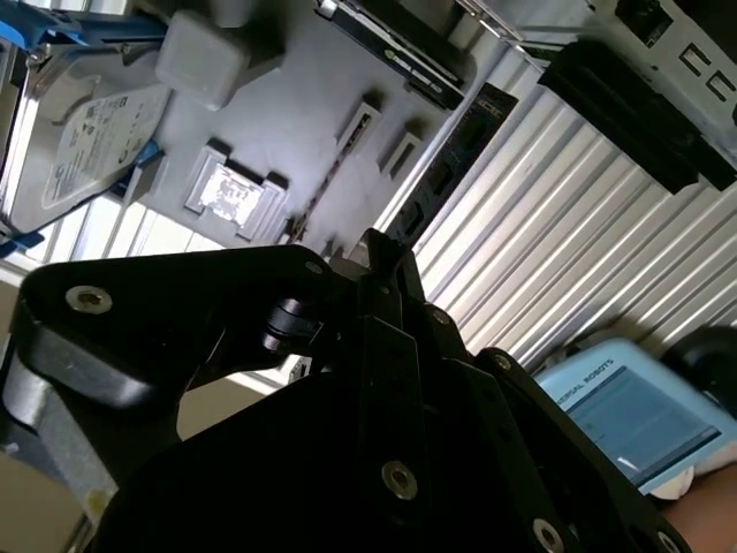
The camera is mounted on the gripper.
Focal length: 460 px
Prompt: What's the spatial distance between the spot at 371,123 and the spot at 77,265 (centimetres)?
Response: Approximately 25.5 cm.

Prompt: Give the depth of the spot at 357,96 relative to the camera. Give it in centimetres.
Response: It's 31.1 cm away.

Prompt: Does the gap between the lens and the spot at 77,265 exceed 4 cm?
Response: Yes.

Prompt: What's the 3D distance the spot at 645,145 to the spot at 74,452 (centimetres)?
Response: About 22.7 cm.

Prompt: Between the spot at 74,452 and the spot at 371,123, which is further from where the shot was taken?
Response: The spot at 371,123 is the farther one.

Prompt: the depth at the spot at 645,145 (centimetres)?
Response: The depth is 19.8 cm.

